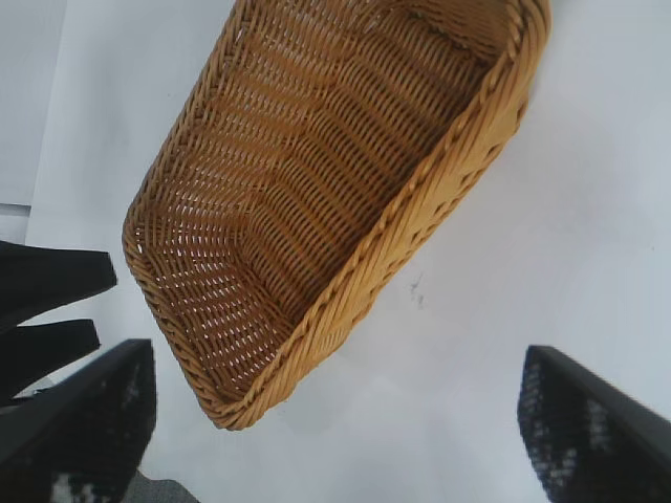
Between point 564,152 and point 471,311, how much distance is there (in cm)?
10.2

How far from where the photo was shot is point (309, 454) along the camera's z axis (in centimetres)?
38.5

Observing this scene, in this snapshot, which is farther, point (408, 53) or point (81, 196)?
point (81, 196)

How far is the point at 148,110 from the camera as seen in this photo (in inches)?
21.44

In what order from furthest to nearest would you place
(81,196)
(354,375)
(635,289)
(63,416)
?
(81,196)
(354,375)
(635,289)
(63,416)

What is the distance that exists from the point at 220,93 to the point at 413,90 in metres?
0.125

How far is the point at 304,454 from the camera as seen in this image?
0.388 meters

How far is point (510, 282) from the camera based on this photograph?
0.302 m

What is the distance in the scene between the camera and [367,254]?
0.266m

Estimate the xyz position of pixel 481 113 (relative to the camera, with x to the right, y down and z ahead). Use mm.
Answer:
(63, -56, 239)

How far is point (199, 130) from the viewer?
36.2cm

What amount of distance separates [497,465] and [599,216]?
14.6cm

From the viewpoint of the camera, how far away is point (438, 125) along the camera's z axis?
33.3 centimetres

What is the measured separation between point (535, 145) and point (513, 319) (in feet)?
0.319

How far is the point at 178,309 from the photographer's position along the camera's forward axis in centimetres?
36.8

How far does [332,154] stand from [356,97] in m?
0.043

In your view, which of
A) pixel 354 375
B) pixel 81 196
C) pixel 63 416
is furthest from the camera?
pixel 81 196

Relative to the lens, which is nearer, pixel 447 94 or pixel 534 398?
pixel 534 398

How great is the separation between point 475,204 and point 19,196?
630 mm

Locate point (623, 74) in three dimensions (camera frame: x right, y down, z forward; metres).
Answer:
(0.143, -0.083, 0.274)

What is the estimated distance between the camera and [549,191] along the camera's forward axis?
0.292 metres

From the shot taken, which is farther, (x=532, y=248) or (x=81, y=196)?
(x=81, y=196)

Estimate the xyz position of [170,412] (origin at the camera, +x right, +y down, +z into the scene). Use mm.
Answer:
(-153, 157, 491)
